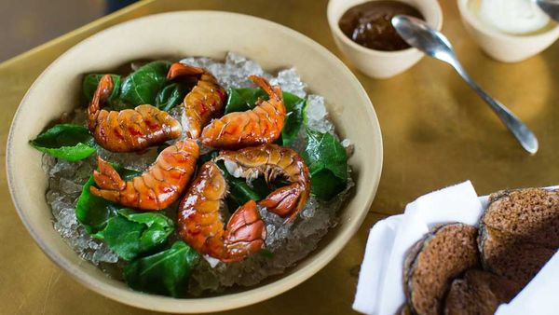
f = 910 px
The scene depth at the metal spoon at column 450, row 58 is 67cm.
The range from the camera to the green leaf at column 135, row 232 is 54cm.
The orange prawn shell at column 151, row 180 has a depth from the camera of 55cm.
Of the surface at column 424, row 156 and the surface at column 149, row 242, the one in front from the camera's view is the surface at column 149, row 242.
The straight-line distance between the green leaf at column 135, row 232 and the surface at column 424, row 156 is 23cm.
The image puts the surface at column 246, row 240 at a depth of 54cm.
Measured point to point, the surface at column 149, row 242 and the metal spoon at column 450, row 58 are 27cm apart.
